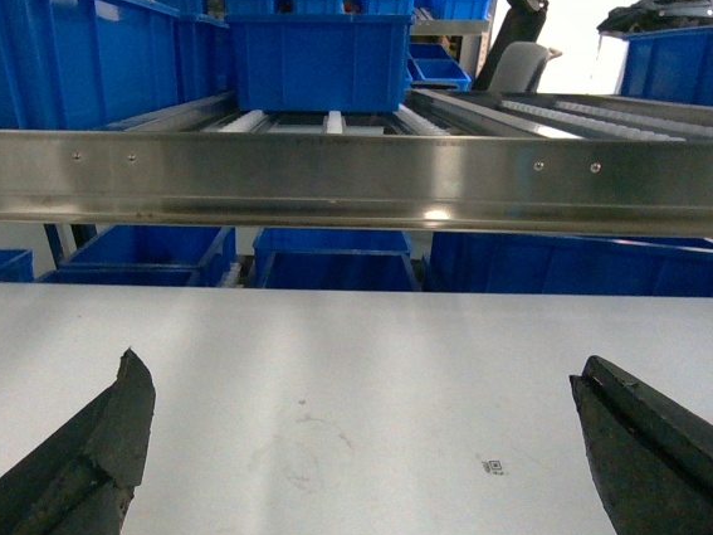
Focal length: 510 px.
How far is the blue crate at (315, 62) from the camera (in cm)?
93.0
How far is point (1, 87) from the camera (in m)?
0.51
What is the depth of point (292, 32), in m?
0.90
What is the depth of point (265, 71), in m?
0.93
